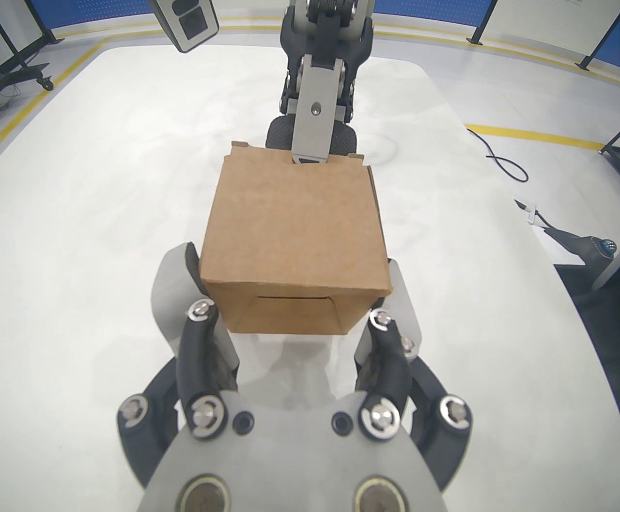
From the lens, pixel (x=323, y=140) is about 12 centimetres away.
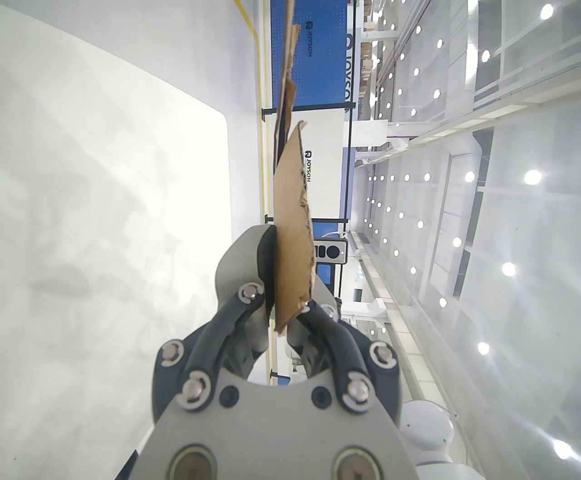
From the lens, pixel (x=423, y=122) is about 467 centimetres away.
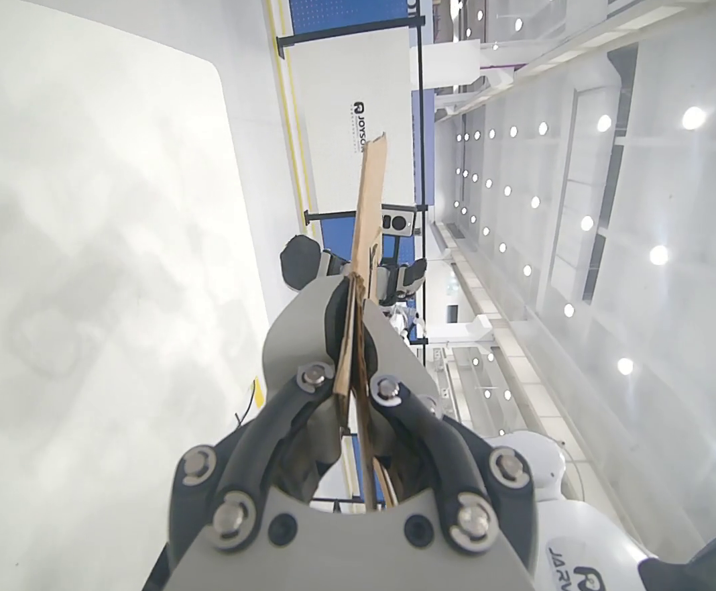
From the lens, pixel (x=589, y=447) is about 451 centimetres away.
